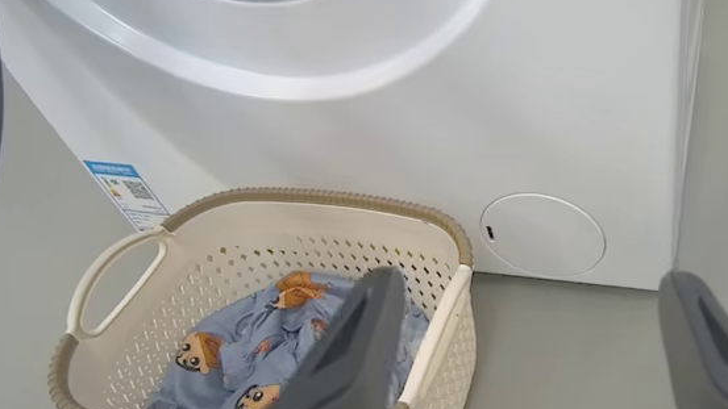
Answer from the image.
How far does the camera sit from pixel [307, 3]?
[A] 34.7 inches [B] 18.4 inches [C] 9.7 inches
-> [B] 18.4 inches
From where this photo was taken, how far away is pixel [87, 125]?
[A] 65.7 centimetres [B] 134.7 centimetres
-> [A] 65.7 centimetres
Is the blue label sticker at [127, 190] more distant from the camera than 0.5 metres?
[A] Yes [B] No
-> [A] Yes
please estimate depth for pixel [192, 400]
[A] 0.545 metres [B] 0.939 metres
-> [A] 0.545 metres
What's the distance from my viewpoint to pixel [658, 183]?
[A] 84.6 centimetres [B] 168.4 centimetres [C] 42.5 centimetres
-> [C] 42.5 centimetres
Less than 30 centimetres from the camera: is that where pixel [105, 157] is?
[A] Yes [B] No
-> [B] No
